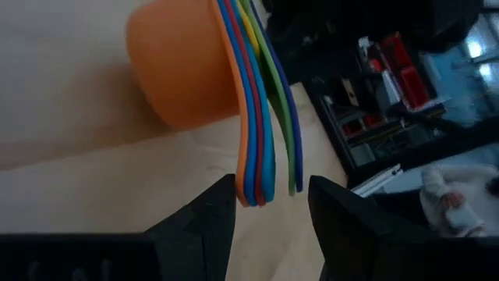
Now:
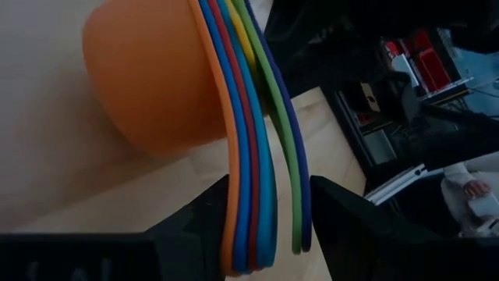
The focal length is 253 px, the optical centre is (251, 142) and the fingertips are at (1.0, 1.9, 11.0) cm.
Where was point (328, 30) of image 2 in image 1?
[314, 38]
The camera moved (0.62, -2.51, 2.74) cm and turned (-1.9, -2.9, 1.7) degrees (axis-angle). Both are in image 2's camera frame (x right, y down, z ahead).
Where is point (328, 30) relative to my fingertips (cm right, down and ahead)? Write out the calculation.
Same point in image 1: (314, 38)
Lens distortion: small
Corrected for the turn = (314, 38) rotated by (1.9, 2.9, -1.7) degrees = (325, 24)
Disparity in y = 24 - 30 = -6 px, too small to triangulate
Depth ≈ 16.1 cm
Right of the camera = (x - centre x) * depth / focal length = (328 - 251) * 16.1 / 253 = 4.9 cm
Down from the camera = (y - centre y) * depth / focal length = (30 - 142) * 16.1 / 253 = -7.1 cm
Offset = (right, down, depth) - fingertips = (4.9, -7.1, 16.1) - (1.0, 1.9, 11.0) = (3.9, -9.0, 5.1) cm
Between the fingers? no
